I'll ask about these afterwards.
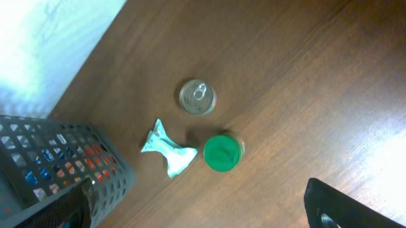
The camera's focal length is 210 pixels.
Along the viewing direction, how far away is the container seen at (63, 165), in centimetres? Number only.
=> 36.7
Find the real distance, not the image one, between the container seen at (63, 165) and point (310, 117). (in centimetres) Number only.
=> 46.7
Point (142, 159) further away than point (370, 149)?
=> yes
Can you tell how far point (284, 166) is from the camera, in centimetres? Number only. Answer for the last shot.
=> 41.2
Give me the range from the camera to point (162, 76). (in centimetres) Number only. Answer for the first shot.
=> 49.7
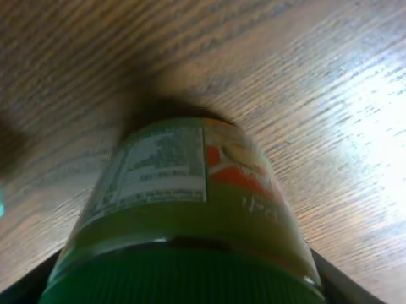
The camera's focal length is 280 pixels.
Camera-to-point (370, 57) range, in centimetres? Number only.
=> 9.2
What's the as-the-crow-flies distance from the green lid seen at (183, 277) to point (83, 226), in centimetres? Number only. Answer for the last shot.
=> 3.2
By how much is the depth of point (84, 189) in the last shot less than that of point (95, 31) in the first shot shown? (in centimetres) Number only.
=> 41.3
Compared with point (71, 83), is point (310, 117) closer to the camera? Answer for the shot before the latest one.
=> yes
